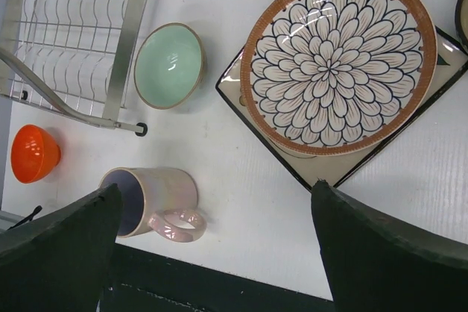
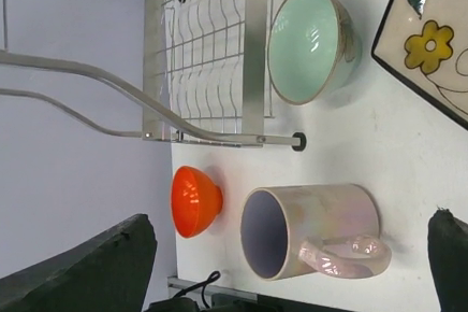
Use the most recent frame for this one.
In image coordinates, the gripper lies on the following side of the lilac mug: left.
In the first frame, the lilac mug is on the left.
